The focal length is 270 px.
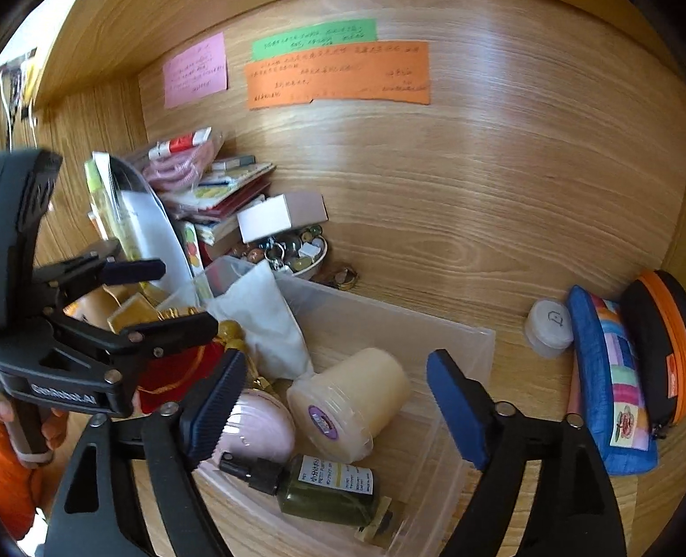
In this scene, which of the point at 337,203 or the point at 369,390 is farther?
the point at 337,203

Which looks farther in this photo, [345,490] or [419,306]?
[419,306]

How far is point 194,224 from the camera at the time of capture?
26.1 cm

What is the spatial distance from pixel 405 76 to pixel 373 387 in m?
0.256

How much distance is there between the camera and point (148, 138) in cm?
35.2

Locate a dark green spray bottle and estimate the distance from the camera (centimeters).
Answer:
(321, 483), 11.4 centimeters

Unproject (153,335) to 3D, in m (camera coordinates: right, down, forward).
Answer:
(-0.089, 0.027, 0.103)

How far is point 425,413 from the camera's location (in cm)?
19.5

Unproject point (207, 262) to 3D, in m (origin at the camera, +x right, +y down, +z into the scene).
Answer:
(-0.154, -0.019, 0.282)

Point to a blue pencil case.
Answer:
[612, 378]

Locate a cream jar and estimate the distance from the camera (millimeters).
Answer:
(353,401), 142 millimeters

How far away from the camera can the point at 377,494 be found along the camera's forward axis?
116 millimetres

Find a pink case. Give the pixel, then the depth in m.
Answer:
(260,422), 0.142 m

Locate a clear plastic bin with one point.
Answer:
[462, 343]

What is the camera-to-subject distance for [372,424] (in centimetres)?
14.1

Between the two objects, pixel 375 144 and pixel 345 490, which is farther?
pixel 375 144

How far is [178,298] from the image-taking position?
0.217m

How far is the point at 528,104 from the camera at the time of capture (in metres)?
0.159

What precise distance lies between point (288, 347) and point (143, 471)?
0.593 feet

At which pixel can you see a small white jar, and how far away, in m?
(551, 328), 0.220 m

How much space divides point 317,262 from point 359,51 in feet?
0.731

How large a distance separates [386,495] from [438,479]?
0.131 feet

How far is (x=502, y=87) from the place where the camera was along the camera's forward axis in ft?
0.532
